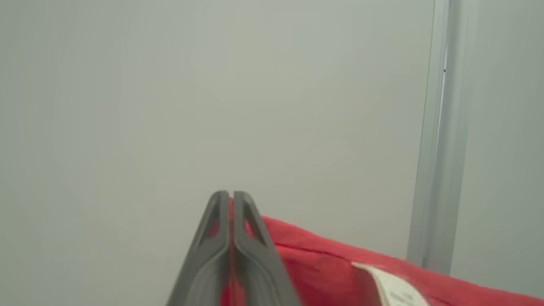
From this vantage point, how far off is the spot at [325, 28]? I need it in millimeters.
438 mm

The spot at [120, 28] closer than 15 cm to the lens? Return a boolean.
false

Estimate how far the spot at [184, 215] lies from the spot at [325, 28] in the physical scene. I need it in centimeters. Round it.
32 cm

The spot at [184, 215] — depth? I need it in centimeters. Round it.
38 cm

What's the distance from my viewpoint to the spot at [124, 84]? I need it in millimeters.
376 mm

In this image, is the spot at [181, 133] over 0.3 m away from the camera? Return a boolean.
true

